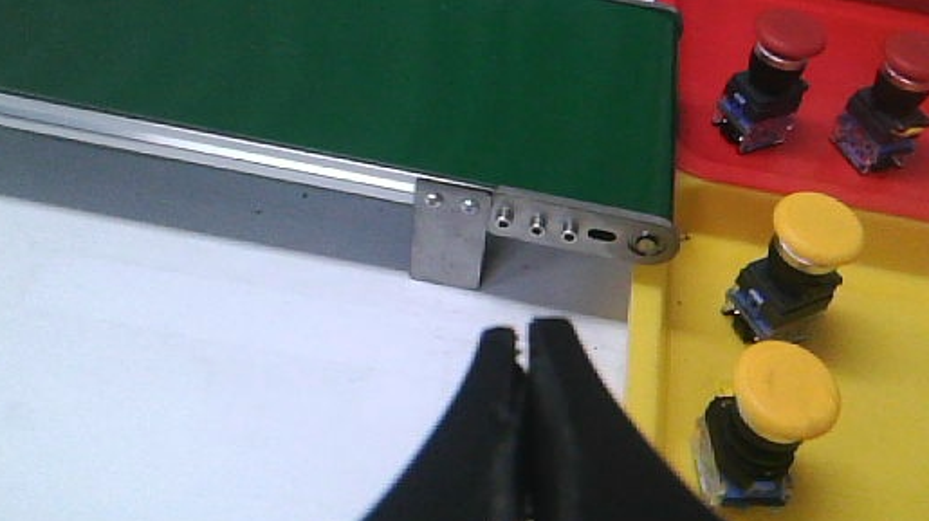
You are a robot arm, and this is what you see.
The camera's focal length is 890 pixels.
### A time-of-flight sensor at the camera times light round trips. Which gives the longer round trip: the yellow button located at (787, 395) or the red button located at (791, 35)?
the red button

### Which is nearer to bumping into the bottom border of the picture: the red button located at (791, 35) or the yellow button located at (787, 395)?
the yellow button

